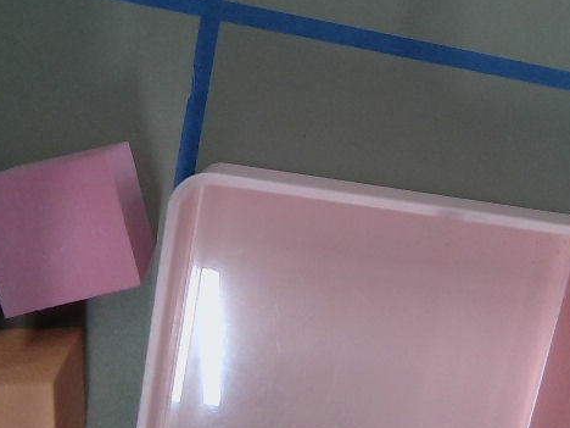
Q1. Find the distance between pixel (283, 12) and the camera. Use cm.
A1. Pixel (283, 12) sits about 28.5 cm away.

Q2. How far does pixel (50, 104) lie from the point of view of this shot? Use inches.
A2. 11.1 in from the camera.

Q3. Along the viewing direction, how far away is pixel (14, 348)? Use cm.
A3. Pixel (14, 348) sits about 28.4 cm away.

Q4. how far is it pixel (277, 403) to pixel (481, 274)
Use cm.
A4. ~13.9 cm

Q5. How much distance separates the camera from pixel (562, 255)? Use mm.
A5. About 332 mm from the camera.

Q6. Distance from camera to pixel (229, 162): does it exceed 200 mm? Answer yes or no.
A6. yes

